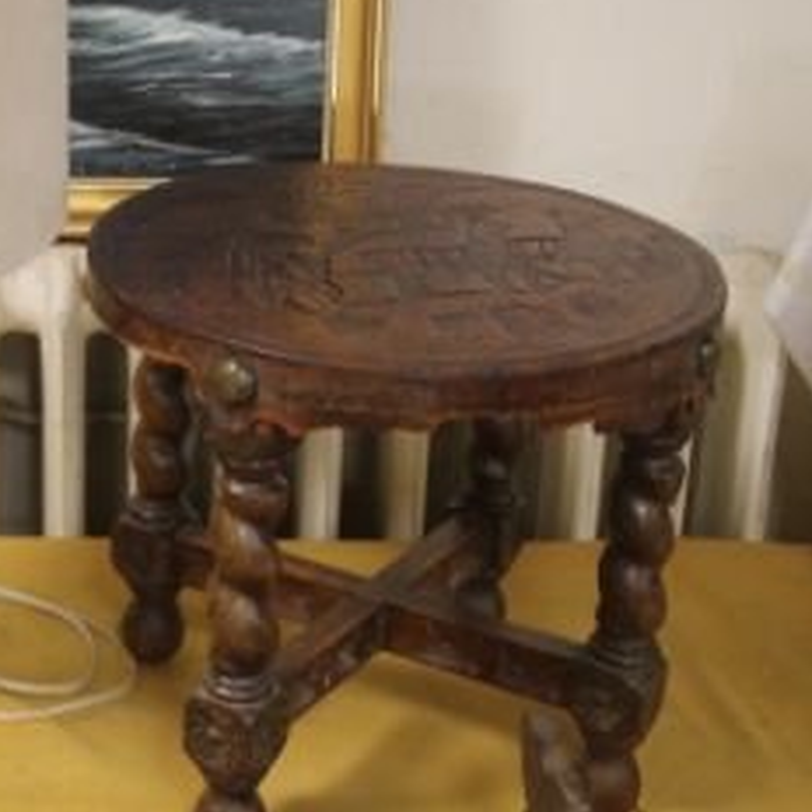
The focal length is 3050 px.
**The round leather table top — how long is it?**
0.46 metres

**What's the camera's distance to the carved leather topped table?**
2.11 metres

